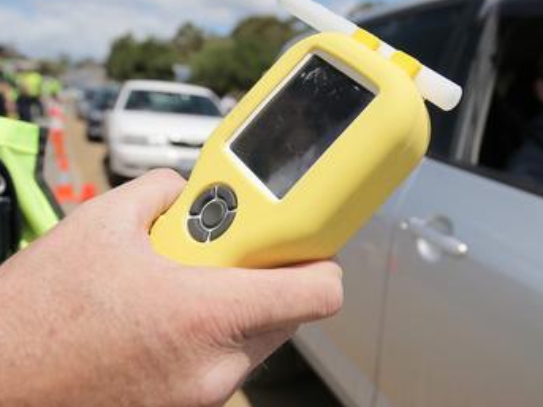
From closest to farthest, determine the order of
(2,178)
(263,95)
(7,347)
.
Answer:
(7,347) < (263,95) < (2,178)

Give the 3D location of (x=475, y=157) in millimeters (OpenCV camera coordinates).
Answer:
(671, -152, 1913)

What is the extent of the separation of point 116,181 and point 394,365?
731 centimetres

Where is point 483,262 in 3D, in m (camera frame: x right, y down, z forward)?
(0.54, 0.15, 1.48)

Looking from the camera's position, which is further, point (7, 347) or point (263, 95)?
point (263, 95)

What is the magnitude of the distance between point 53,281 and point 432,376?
130 centimetres

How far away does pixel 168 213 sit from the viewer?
26.4 inches

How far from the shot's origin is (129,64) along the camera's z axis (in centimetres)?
6163

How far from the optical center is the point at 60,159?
8405 mm

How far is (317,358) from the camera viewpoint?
91.5 inches

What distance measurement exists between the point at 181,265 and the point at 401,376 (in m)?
1.35

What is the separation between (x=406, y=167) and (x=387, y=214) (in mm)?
1306

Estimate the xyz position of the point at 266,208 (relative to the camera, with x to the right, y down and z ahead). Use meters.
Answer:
(-0.01, 0.00, 0.65)

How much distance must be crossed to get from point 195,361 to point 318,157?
26cm

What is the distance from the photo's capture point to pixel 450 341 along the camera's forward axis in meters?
1.53

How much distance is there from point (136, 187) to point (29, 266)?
0.15m

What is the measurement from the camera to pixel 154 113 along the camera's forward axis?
8305 mm

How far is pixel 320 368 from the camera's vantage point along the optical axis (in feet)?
7.56

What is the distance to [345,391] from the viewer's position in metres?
2.08

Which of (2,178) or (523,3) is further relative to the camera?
(523,3)

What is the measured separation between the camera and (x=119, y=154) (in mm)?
7716

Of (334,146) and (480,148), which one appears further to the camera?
(480,148)

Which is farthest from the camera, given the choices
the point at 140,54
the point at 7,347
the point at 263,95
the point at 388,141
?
the point at 140,54
